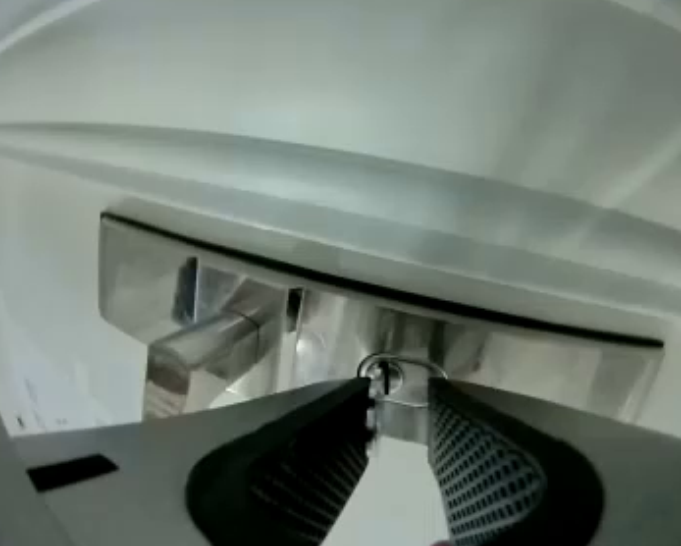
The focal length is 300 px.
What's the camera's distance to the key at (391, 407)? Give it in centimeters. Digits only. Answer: 13.2
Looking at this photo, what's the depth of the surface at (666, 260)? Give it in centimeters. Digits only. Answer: 6.6
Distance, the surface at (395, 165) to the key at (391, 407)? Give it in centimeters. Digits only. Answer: 10.6
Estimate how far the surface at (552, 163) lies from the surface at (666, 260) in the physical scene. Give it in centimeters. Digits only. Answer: 5.8
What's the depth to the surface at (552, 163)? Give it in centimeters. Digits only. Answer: 7.0
